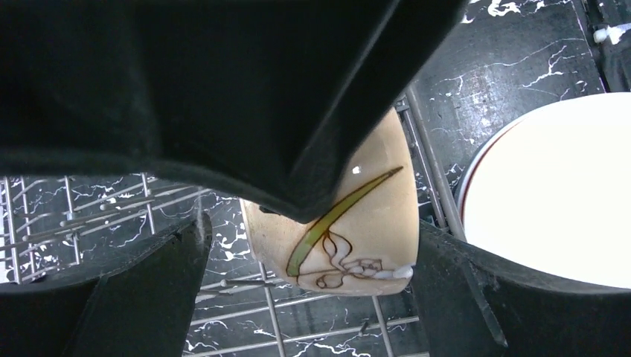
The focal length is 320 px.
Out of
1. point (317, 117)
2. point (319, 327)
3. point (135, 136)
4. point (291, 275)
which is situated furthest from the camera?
point (319, 327)

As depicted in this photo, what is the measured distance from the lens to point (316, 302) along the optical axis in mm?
295

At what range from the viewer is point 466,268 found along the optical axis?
0.088 m

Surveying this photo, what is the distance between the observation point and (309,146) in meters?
0.072

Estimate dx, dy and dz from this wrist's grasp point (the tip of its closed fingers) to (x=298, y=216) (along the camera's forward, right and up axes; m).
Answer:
(-0.056, -0.001, 0.007)

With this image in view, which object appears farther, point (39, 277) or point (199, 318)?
point (39, 277)

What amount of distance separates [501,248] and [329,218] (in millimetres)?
101

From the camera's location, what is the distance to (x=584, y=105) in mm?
143

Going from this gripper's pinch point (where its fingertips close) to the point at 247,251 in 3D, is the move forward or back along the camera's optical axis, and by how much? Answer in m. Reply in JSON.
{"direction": "forward", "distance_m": 0.173}

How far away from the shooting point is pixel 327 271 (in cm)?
11.0

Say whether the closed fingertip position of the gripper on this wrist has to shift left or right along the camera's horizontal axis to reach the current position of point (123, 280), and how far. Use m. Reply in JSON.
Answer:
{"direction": "left", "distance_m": 0.044}

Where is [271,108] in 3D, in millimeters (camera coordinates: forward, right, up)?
(57, -7, 13)

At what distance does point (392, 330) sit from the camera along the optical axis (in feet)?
0.890

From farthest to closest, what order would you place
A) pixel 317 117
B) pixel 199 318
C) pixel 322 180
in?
pixel 199 318, pixel 322 180, pixel 317 117

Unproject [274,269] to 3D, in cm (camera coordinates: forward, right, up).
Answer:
(11.8, -1.3, -3.2)

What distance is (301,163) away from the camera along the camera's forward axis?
0.250 feet

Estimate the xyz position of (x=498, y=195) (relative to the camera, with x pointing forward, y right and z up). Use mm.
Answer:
(155, 92, -7)

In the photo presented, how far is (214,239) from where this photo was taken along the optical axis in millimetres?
336

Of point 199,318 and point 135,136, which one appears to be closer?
point 135,136

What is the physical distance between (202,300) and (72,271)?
28.1 centimetres

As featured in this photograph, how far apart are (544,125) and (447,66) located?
147mm

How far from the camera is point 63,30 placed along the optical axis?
0.029 m

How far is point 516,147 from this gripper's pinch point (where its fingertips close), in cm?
10.7

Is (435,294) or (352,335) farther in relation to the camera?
(352,335)

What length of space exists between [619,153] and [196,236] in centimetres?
18.4

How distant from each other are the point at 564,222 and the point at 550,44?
18.2 centimetres

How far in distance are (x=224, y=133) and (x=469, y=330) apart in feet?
0.268
